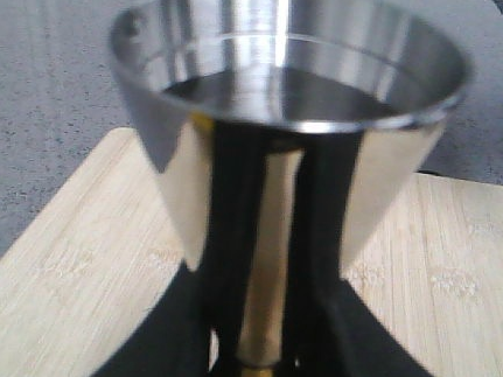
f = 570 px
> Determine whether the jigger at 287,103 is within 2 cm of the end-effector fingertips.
No
